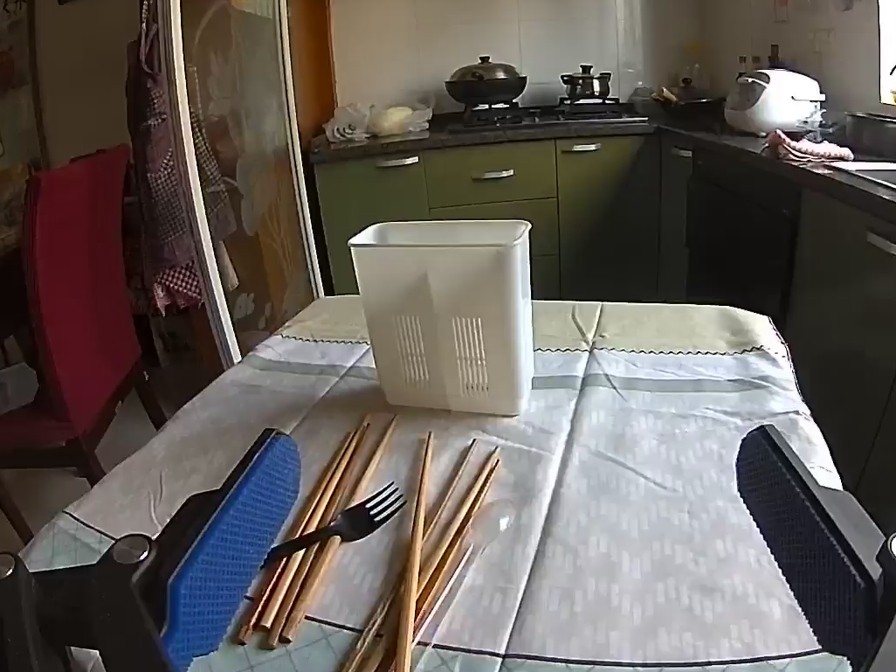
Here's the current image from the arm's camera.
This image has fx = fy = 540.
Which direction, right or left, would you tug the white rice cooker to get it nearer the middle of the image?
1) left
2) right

1

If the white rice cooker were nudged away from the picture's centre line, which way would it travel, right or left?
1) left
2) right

2

